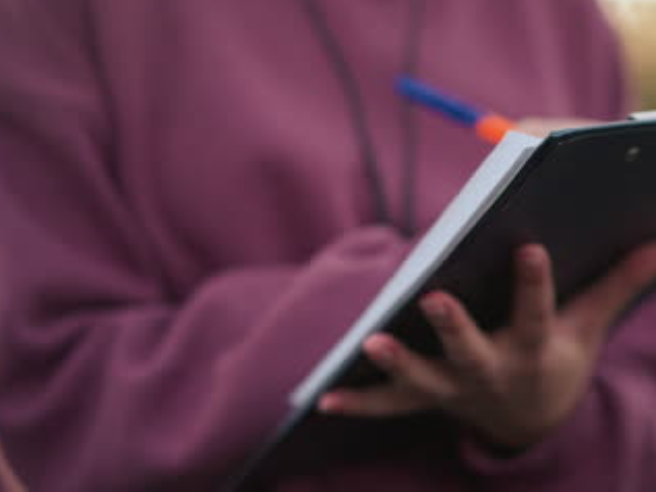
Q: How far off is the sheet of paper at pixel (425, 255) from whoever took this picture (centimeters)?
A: 87.8 cm.
